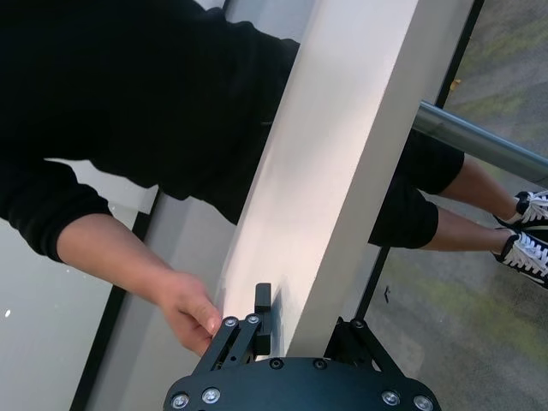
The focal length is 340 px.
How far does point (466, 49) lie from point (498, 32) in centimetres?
15.8

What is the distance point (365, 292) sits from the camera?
1533mm

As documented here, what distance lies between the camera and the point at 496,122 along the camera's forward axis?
1.157m

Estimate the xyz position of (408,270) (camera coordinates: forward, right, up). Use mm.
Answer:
(1337, 554, -244)

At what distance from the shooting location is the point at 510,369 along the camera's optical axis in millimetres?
840

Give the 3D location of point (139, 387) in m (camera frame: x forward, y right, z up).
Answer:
(1.366, -0.537, -0.732)

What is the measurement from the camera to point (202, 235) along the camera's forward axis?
1353mm

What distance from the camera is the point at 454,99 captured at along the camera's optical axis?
1427mm

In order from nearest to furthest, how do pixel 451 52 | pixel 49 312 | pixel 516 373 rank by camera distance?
pixel 516 373, pixel 49 312, pixel 451 52

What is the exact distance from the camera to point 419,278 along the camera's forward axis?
1.269 metres

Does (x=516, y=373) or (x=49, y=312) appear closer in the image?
(x=516, y=373)

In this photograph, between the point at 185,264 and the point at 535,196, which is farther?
the point at 185,264

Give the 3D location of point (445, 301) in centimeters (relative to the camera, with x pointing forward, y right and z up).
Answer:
(111.0, 58.4, -30.9)

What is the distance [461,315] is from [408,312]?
250mm

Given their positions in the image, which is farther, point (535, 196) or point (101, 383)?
point (101, 383)

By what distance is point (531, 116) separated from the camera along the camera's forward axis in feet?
3.385

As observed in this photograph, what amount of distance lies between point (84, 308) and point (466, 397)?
131.9 cm

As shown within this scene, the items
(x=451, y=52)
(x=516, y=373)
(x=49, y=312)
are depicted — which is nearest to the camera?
(x=516, y=373)

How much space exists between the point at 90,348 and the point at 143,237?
1.591 feet

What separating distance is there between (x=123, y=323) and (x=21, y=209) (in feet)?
3.228

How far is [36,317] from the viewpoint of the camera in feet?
4.084

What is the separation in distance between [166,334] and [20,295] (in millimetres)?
549

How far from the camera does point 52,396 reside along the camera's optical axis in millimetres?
1292
